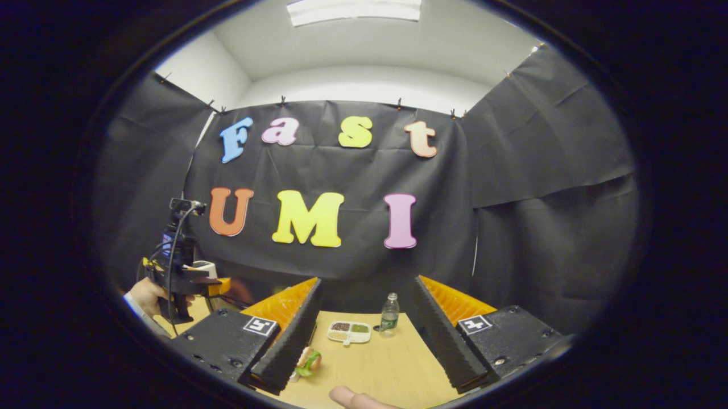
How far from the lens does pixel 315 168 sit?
92.7 centimetres

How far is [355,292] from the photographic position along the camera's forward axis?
82.7 cm

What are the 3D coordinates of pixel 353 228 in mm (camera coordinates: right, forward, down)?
(-62, 889, 112)

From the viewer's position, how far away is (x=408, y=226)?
888 millimetres

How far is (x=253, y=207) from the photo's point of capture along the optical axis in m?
0.859

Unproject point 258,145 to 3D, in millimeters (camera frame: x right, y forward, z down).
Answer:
(-650, 907, -434)

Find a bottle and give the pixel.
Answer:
(389, 312)

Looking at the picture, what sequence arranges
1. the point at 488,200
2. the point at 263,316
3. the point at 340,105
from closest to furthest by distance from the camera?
the point at 263,316
the point at 488,200
the point at 340,105

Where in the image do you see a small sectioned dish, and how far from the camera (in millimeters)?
(349, 332), 530 millimeters

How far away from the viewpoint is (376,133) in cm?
97.6

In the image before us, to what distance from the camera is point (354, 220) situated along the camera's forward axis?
897 mm

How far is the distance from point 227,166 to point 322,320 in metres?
1.107

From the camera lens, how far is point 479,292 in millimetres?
750

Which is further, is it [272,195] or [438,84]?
[438,84]

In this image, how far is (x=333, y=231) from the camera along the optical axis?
883mm

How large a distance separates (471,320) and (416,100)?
4.612ft

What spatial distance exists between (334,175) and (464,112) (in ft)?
3.709

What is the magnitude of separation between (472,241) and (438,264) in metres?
0.252

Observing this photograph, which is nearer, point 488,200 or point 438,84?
point 488,200
